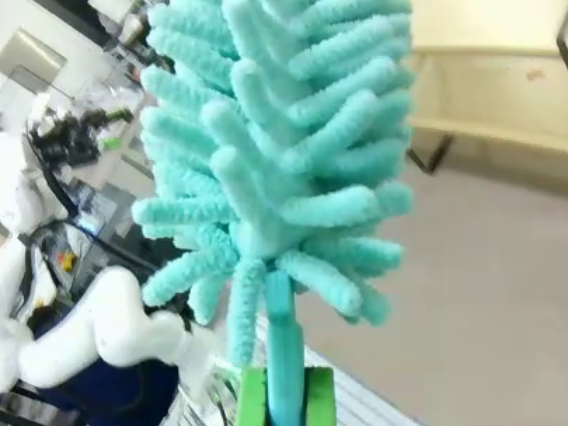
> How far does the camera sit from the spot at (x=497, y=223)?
77.9 centimetres
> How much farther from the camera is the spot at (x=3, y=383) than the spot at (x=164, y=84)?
86.2 centimetres
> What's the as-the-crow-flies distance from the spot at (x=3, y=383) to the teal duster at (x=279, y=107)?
115.6 centimetres
